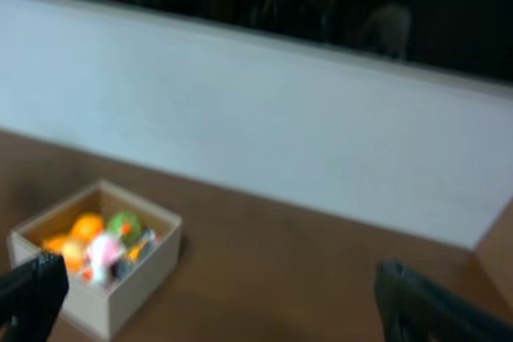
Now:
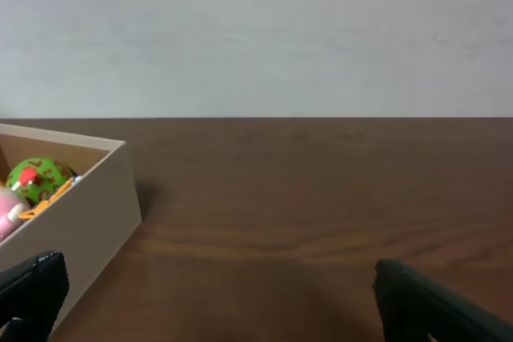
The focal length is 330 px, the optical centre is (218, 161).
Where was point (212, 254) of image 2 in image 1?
[217, 295]
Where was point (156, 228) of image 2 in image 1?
[186, 270]
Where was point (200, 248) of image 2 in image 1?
[210, 290]
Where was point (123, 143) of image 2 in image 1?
[180, 220]
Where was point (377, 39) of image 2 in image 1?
[356, 165]
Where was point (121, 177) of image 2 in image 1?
[175, 240]
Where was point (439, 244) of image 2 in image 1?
[347, 320]
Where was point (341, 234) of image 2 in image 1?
[293, 301]
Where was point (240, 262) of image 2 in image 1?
[232, 304]
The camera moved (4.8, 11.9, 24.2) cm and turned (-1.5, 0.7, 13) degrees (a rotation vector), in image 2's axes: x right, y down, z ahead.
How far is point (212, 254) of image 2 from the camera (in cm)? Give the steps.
In image 1: (217, 295)
Lens distortion: small
Without the rotation = (217, 295) rotated by (1.5, -0.7, -13) degrees = (242, 282)
Parallax in x = 242 − 212 = 30 px
Pixels from centre = 242 − 218 = 24 px
Depth = (focal length × move right − pixels from centre × move ahead) / parallax = (330 × 4.8 − 24 × 24.2) / 30 = (1584 − 580.8) / 30 = 1003.2 / 30 = 33.4 cm
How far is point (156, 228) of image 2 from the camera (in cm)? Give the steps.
In image 1: (186, 270)
Lens distortion: small
Without the rotation = (186, 270) rotated by (1.5, -0.7, -13) degrees = (206, 265)
Parallax in x = 206 − 156 = 50 px
Pixels from centre = 206 − 218 = -12 px
Depth = (focal length × move right − pixels from centre × move ahead) / parallax = (330 × 4.8 − (-12) × 24.2) / 50 = (1584 − (-290.4)) / 50 = 1874.4 / 50 = 37.5 cm
